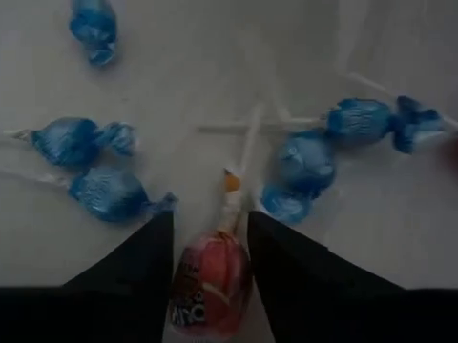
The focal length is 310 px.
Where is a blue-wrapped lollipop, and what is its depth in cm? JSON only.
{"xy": [93, 17], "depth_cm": 13.0}
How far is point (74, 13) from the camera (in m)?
0.132
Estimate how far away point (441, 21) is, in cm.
15.9
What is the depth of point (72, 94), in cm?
13.7
